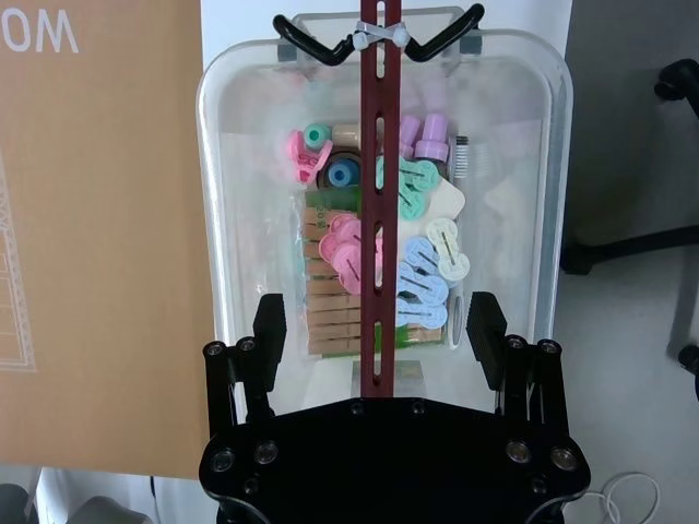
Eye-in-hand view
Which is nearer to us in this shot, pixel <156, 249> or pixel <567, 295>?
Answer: Pixel <156, 249>
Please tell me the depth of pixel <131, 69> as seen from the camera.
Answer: 40.2 centimeters
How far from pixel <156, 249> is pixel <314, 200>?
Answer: 19.5 centimeters
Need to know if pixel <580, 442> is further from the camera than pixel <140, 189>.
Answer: Yes
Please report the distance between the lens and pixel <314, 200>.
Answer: 36.3 centimeters
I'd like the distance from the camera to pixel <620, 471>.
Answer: 101.5 centimeters
